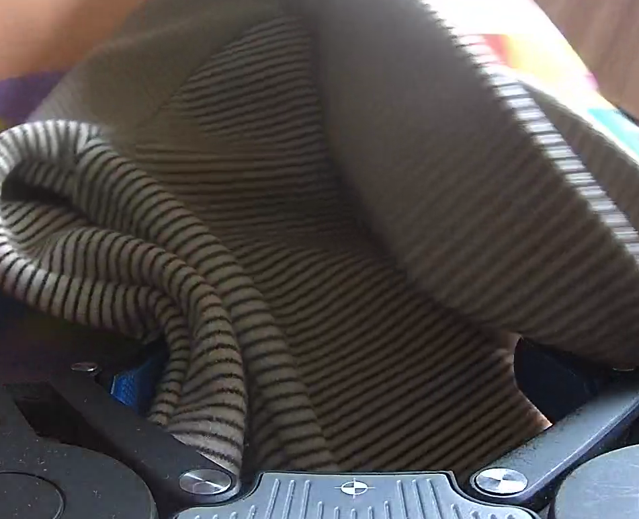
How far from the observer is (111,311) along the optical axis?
0.392ft

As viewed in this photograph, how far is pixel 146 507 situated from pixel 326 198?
10.3cm

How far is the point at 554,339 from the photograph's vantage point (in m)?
0.098

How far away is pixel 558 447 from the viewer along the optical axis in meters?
0.070

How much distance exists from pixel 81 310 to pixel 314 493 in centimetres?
8.3

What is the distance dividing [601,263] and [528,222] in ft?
0.057

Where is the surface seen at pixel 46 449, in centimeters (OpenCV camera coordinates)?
(-4.4, 3.1, 6.8)

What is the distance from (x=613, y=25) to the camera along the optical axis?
0.819m

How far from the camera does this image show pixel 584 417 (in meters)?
0.077

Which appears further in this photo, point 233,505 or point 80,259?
point 80,259

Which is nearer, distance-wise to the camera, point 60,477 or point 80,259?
point 60,477

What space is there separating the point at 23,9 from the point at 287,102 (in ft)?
0.728

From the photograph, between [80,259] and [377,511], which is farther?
[80,259]

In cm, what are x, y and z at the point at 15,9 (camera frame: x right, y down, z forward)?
(-19.0, -14.6, 23.8)

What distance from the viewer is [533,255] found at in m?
0.096

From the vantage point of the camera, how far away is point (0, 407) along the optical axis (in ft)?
0.255

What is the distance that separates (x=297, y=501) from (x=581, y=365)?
0.069m

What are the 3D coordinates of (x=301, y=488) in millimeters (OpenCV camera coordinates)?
(-3, 32, 65)

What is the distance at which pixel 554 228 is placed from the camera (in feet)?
0.299

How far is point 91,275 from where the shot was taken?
4.73 inches
